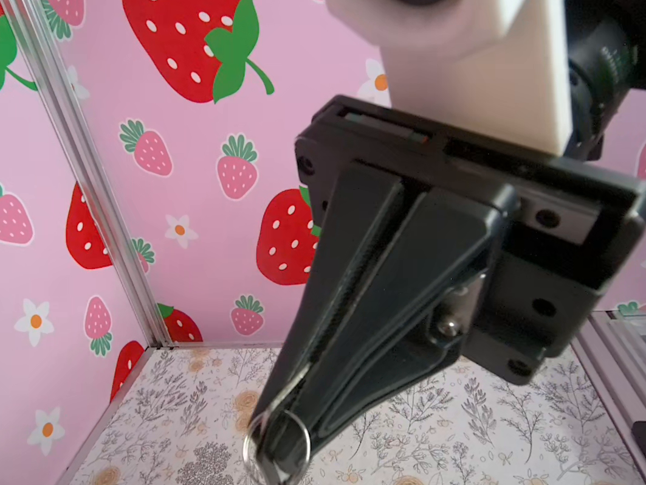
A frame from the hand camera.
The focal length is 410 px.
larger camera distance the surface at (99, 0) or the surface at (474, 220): surface at (99, 0)
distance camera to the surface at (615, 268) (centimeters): 11.4
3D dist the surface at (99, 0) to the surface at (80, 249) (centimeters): 34.0
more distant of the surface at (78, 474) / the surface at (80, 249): surface at (80, 249)
